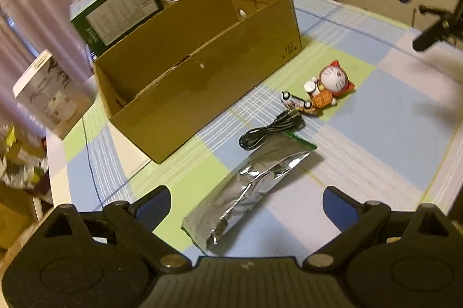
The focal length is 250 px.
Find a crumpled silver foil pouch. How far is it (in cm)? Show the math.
Pixel: (250, 191)
Endpoints: (231, 172), (259, 200)
Size in the image = sqrt((259 - 231)^2 + (200 - 172)^2) = 40 px
Real size: about 4.6 cm
Distance from the camera = focal length * real size / size in the image = 250 * 4.6 / 40 = 28.8 cm
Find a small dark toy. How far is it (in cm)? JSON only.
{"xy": [295, 101], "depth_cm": 35.7}
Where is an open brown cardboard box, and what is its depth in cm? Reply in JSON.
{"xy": [200, 70], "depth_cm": 33.3}
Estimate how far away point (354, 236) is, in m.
0.07
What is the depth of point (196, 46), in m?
0.54
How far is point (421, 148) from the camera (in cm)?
28.0
